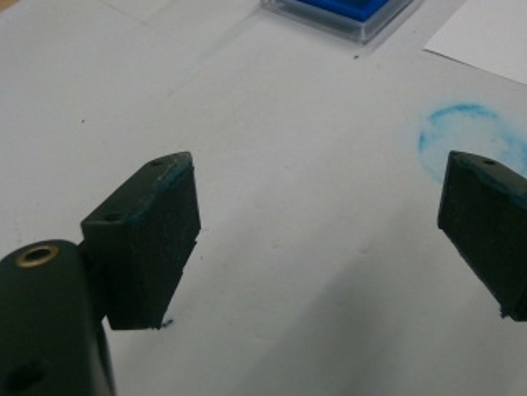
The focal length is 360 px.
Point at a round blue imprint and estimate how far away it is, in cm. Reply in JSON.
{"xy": [466, 127], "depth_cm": 16.4}
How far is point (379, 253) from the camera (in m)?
0.140
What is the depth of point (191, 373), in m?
0.129
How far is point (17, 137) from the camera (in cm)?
21.7
